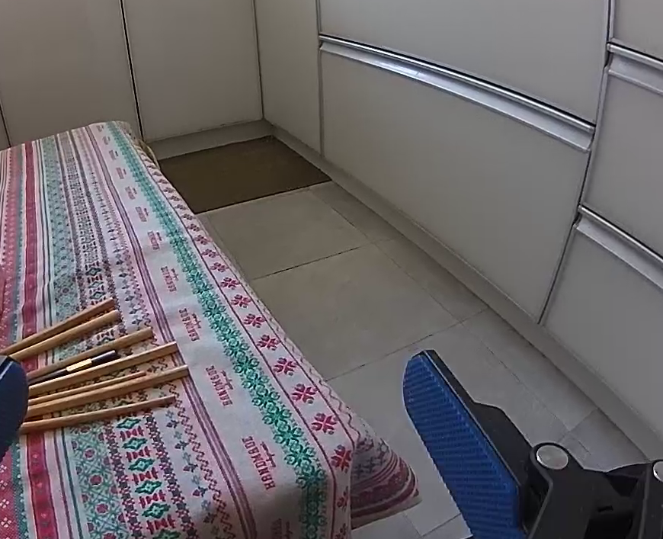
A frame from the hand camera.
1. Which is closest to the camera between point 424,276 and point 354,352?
Point 354,352
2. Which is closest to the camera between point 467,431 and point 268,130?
Point 467,431
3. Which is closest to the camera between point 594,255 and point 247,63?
Point 594,255
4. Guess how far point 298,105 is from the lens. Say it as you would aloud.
One hundred twenty-three centimetres
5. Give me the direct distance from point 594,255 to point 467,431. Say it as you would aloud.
Sixty centimetres
